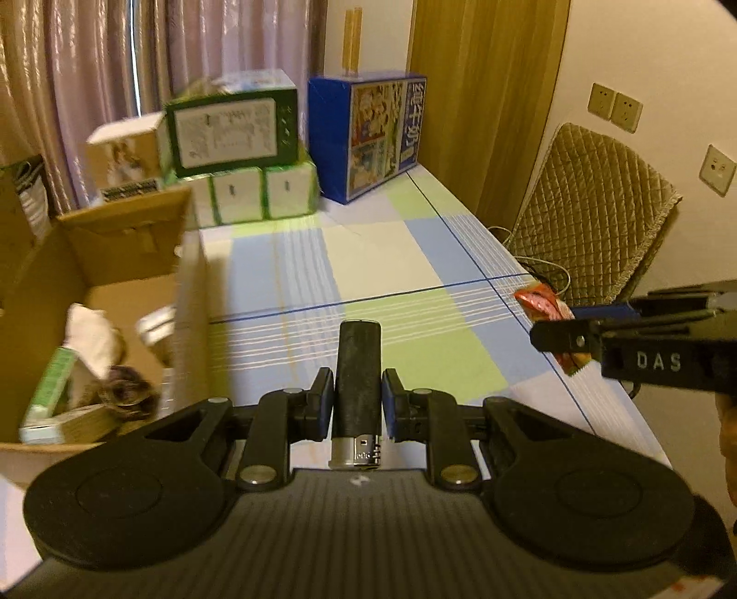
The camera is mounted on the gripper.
The camera is separated from the chair at (594, 207) by 0.723 m.
The cardboard box at (137, 257) lies at roughly 0.409 m from the camera.
The distance between the camera and the surface at (421, 12) comes out to 0.568 m.
From the lens, the surface at (481, 246) is about 0.557 m away.
From the look of it, the surface at (83, 267) is 0.383 m from the camera.
